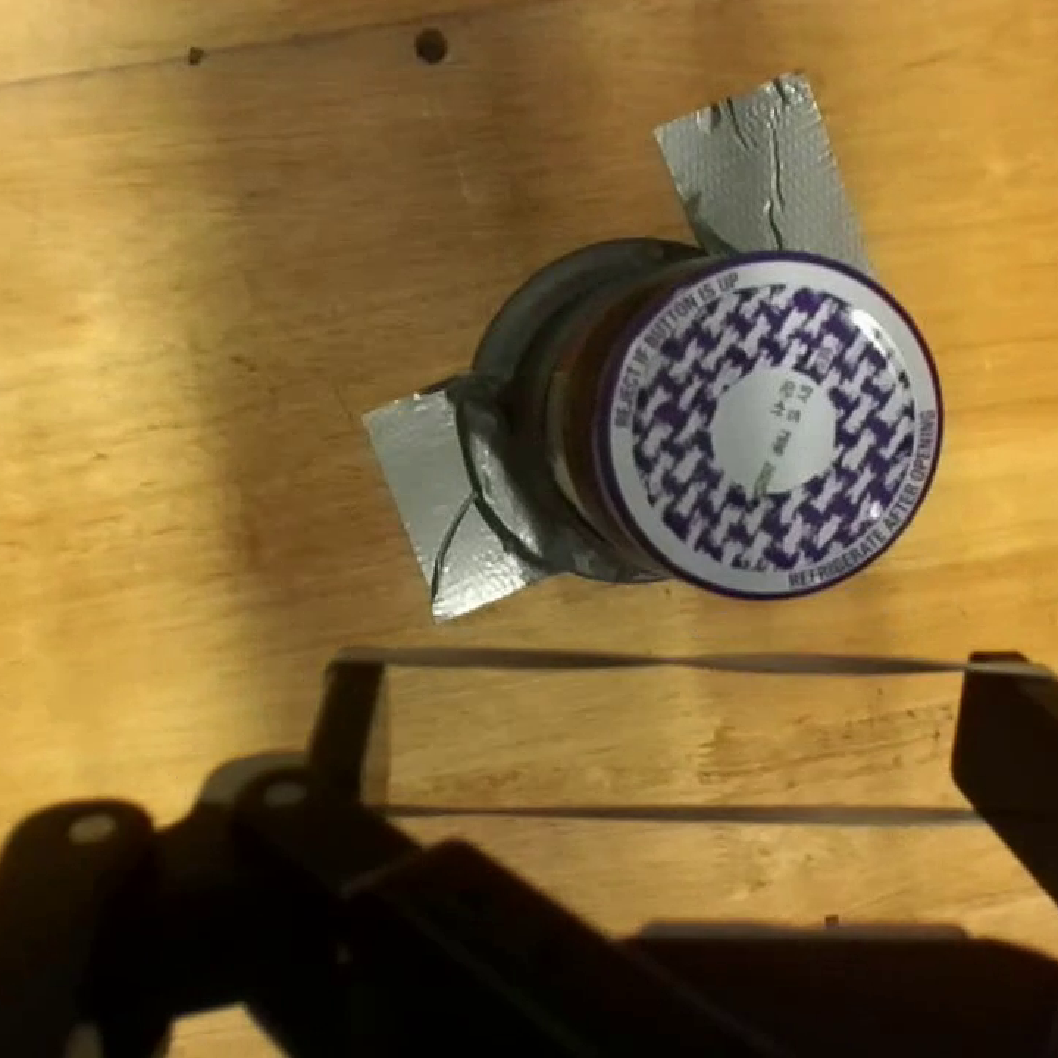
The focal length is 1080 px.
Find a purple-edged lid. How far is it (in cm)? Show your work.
Pixel: (766, 423)
Edge pixels: (646, 549), (894, 301)
Apparent span = sqrt((894 - 646)^2 + (549 - 301)^2) = 351 px
Actual span ≈ 6.6 cm
Distance = focal length * actual span / apparent span = 1080 * 6.6 / 351 = 20.3 cm
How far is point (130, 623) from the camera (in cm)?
34.0
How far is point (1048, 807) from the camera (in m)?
0.136
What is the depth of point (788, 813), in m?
0.360
